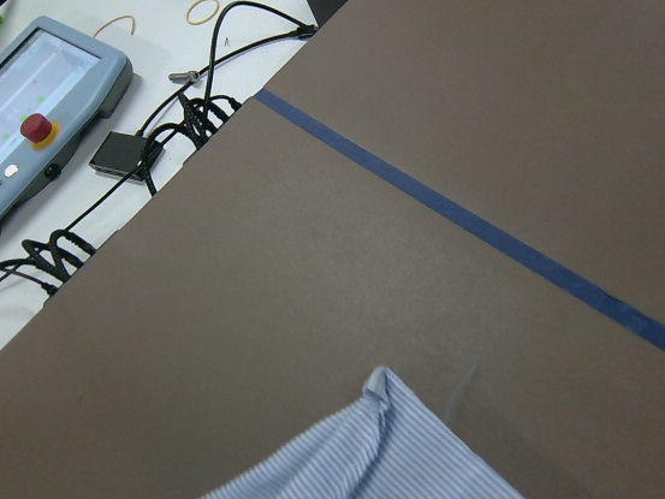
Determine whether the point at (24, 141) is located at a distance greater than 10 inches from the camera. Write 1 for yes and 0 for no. 1
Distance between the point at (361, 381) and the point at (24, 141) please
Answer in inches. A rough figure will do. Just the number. 20
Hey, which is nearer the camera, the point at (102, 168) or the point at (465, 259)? point at (465, 259)
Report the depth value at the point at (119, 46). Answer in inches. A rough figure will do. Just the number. 27
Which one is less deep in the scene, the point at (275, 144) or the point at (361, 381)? point at (361, 381)
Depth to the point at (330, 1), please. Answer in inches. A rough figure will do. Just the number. 20
